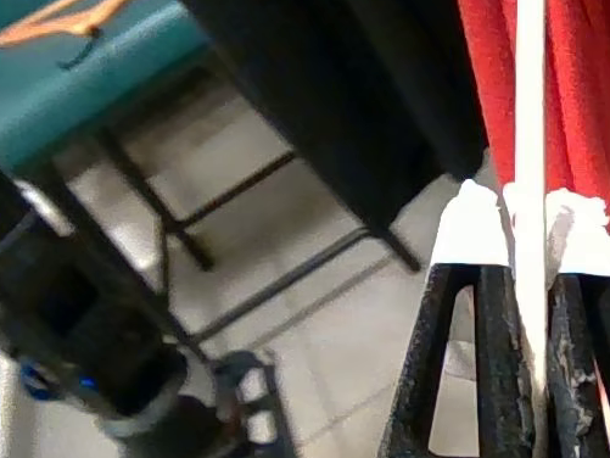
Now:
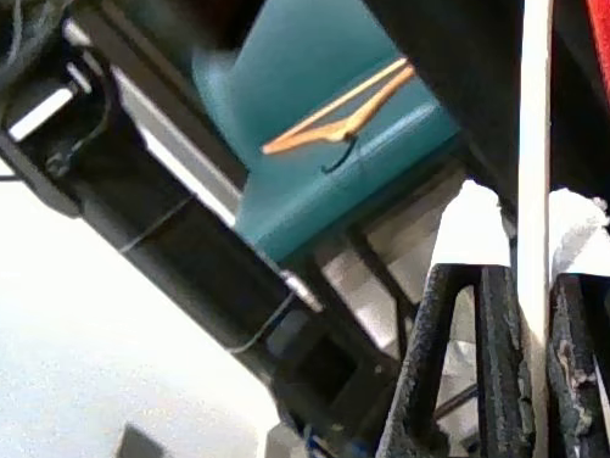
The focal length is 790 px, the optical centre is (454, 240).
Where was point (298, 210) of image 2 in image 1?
[34, 110]
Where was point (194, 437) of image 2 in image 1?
out of view
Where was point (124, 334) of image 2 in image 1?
out of view
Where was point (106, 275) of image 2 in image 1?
out of view
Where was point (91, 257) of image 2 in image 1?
out of view
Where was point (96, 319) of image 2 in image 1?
out of view
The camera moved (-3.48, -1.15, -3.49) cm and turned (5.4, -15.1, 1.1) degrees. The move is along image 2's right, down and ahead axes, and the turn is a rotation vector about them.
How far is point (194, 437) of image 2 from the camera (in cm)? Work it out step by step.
Same point in image 1: out of view, so can't triangulate
Depth ≈ 155.8 cm
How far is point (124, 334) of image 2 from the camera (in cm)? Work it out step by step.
Same point in image 1: out of view, so can't triangulate
Depth ≈ 155.9 cm
